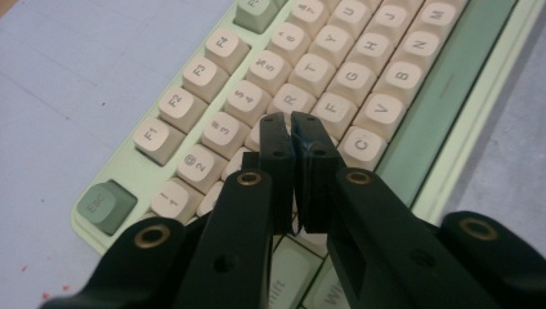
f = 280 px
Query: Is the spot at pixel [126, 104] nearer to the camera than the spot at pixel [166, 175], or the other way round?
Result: Should be the spot at pixel [166, 175].
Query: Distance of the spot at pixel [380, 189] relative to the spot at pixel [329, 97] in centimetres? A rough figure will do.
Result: The distance is about 6 cm.
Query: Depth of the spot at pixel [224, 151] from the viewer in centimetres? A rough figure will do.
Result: The depth is 13 cm.
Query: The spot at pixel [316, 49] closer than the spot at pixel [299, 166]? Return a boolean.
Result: false
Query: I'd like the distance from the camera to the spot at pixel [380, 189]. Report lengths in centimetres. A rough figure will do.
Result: That's 7 cm.
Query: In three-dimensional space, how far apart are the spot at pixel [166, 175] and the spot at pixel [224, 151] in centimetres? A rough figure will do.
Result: Approximately 3 cm.
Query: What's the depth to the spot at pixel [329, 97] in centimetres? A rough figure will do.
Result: I'd say 13 cm.
